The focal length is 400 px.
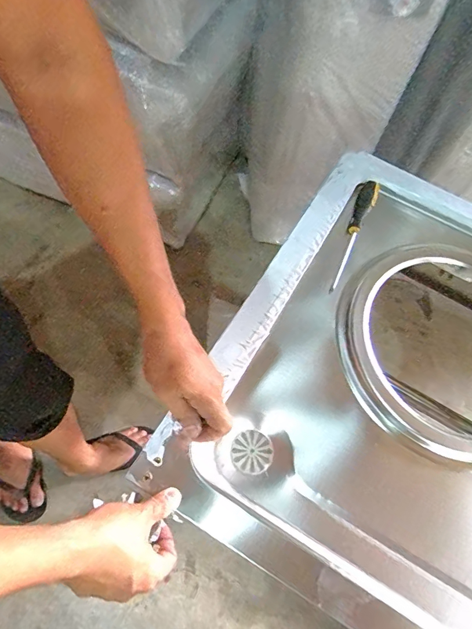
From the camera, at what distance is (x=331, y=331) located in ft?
1.950

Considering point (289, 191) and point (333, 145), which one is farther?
point (289, 191)

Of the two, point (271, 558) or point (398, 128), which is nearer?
point (271, 558)

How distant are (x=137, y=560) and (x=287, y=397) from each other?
0.880ft

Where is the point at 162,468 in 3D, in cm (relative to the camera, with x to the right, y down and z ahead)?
(-8.4, 17.6, 46.0)

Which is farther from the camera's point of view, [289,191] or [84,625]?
[289,191]

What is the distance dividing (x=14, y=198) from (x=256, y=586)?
4.947 feet

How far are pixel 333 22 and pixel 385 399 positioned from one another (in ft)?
2.500

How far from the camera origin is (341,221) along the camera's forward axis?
2.210 feet

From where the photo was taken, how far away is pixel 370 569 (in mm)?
464

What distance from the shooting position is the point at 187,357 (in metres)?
0.418

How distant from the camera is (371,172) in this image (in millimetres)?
714

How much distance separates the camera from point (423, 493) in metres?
0.503

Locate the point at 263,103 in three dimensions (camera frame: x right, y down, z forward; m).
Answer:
(0.081, -0.619, 1.184)

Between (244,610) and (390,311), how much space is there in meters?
1.008

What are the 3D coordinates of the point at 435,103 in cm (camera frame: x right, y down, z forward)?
(47.3, -50.0, 95.7)

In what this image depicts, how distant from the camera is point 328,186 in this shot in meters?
0.696

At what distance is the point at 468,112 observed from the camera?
909 millimetres

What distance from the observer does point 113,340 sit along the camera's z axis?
1312mm

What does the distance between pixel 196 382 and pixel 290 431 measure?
0.179 meters

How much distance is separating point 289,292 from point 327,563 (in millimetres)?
335

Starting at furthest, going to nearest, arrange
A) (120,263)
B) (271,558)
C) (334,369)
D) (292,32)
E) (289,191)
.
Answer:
(289,191)
(292,32)
(334,369)
(271,558)
(120,263)

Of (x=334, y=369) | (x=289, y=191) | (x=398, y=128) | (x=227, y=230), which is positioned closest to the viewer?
(x=334, y=369)
